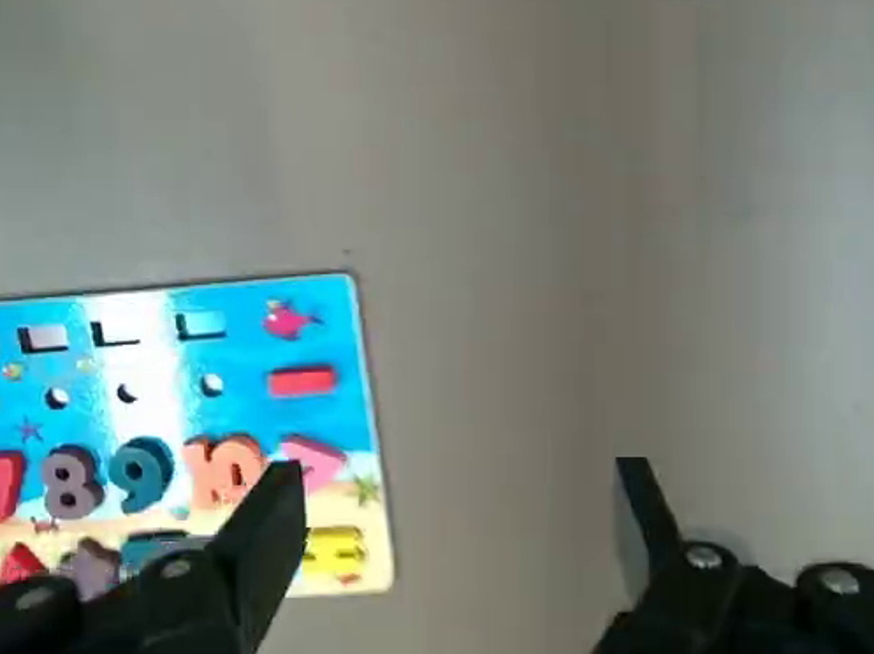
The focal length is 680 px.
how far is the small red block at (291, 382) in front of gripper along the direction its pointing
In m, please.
Approximately 0.19 m.

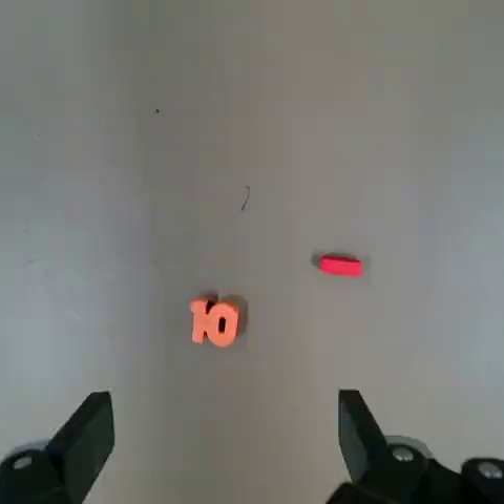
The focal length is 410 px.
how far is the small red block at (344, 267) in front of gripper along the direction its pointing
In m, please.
Approximately 0.17 m.

